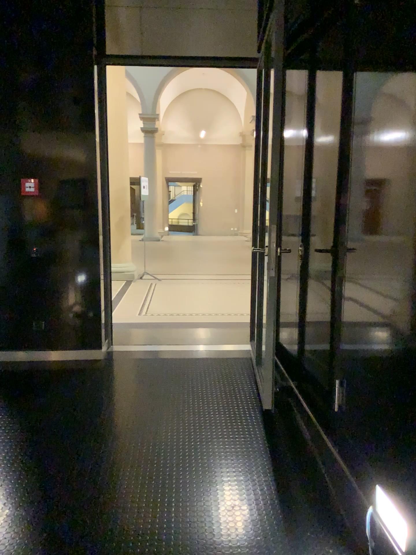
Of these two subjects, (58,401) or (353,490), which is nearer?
(353,490)

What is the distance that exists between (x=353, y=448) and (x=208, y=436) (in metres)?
0.97

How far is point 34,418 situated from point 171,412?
0.87 meters

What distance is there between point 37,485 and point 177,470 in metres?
0.72

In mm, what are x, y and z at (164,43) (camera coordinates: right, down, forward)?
(-382, -2051, 4137)

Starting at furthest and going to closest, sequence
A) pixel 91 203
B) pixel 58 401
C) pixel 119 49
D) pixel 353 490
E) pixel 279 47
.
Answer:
pixel 119 49 > pixel 91 203 > pixel 58 401 > pixel 279 47 > pixel 353 490

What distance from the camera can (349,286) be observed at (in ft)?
7.32

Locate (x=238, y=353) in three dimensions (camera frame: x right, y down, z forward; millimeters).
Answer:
(290, 761, 4270)

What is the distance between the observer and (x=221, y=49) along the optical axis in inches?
159

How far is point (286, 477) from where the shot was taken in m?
2.43

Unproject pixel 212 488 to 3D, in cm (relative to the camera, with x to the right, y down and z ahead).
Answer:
(3, 110, 233)

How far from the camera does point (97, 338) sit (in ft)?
13.1

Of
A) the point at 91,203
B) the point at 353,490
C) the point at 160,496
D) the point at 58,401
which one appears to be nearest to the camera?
the point at 353,490

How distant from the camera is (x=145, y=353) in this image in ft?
13.9

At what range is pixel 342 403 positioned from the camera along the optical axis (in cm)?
225

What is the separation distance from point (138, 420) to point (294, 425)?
1.00 m

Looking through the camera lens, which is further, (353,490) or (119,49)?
(119,49)

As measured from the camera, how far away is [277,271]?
2891mm

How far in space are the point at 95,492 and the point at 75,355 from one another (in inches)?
71.4

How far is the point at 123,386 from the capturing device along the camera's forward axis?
137 inches

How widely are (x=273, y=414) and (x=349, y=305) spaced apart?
1.17m

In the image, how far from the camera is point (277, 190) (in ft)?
9.24

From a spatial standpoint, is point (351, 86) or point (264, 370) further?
point (264, 370)
